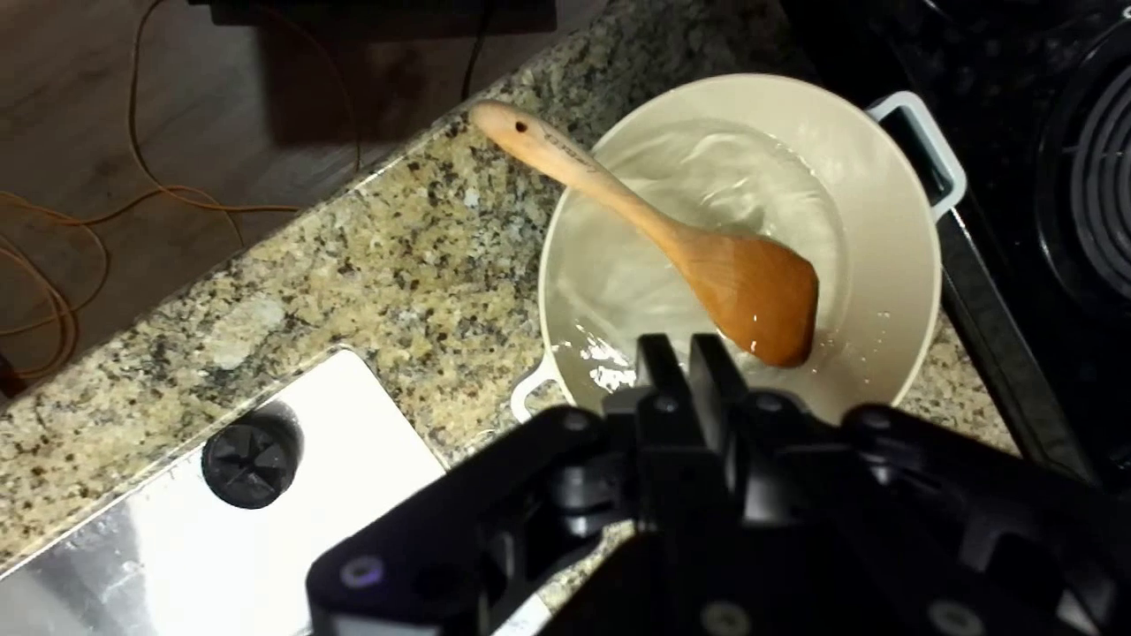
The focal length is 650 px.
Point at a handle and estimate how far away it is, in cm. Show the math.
Pixel: (540, 376)
Edges: (513, 414), (552, 358)
Apparent size = √((552 − 513)² + (414 − 358)²) = 68 px
Physical size ≈ 4.0 cm
Distance = focal length × physical size / apparent size = 650 × 4.0 / 68 = 38.2 cm
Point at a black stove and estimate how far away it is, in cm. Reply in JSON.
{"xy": [1014, 64], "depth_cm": 44.0}
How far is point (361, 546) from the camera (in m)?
0.090
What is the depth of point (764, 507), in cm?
11.1
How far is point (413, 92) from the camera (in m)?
1.236
